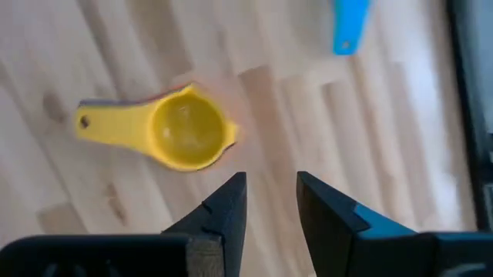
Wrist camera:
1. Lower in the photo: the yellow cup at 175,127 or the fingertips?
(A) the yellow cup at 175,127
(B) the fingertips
B
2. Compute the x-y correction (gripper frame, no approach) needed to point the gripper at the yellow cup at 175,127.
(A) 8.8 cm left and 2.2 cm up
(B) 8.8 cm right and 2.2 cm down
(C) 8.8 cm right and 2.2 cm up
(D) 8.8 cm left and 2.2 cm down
D
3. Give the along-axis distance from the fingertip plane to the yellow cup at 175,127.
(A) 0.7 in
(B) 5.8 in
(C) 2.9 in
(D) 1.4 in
B
